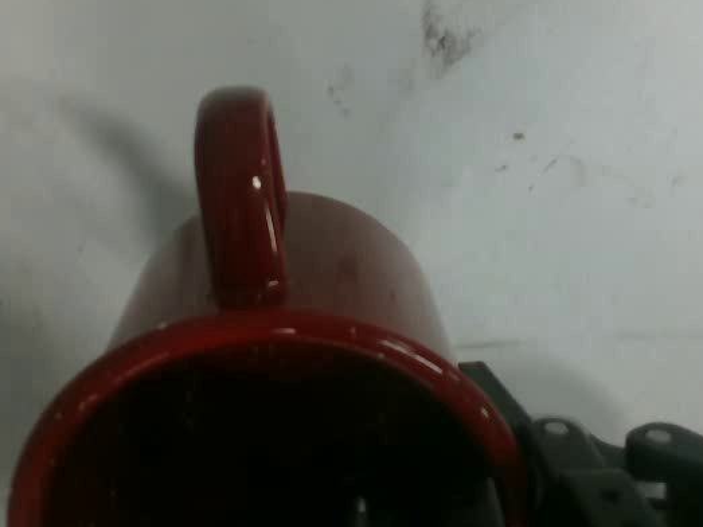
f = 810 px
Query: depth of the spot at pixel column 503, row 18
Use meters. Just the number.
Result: 0.255
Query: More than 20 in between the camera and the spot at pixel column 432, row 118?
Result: Nope
